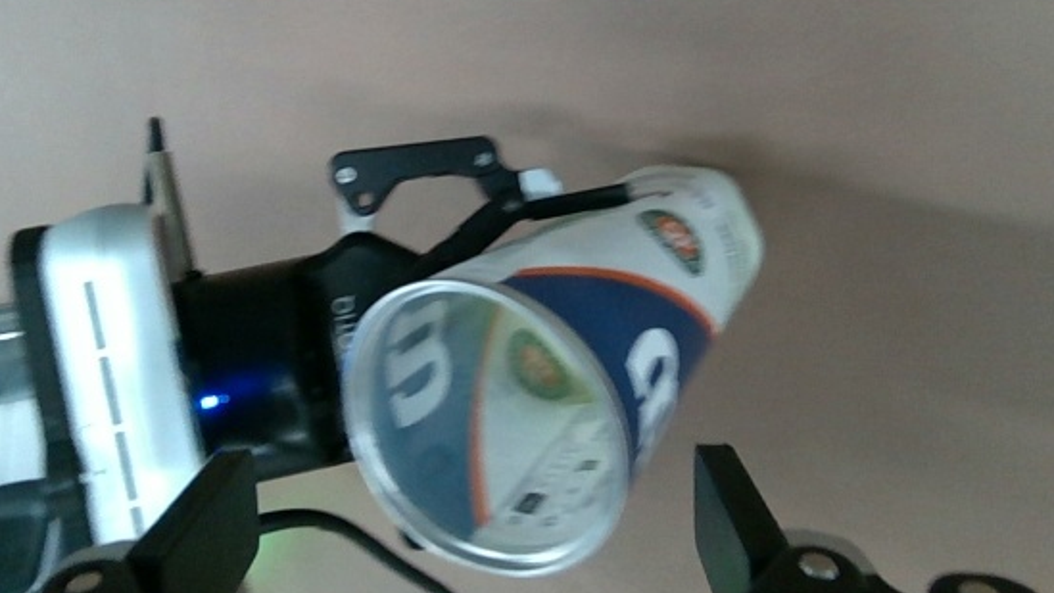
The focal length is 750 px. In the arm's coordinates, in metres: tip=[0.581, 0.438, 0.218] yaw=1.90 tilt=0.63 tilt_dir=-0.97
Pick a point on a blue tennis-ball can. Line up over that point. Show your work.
Blue tennis-ball can: at (653, 302)
Spot straight below the gripper: (705, 266)
Offset right in the picture ~ 0.004 m
Offset up in the picture ~ 0.007 m (as if seen from straight overhead; perspective puts the point's pixel below the landing spot)
Picture right, in the arm's axes = (cos(yaw), sin(yaw)) = (cos(1.90), sin(1.90)) = (-0.323, 0.946)
Picture up, in the arm's axes = (-sin(yaw), cos(yaw)) = (-0.946, -0.323)
Move = offset right * picture right + offset up * picture up = 0.004 * (-0.323, 0.946) + 0.007 * (-0.946, -0.323) = (-0.008, 0.002) m
Goal = tip + move = (0.581, 0.438) + (-0.008, 0.002) = (0.573, 0.440) m
Length of the move = sqrt((-0.008)**2 + 0.002**2) = 0.008 m
Lined up already (within 0.02 m)? 0.008 < 0.02, so yes
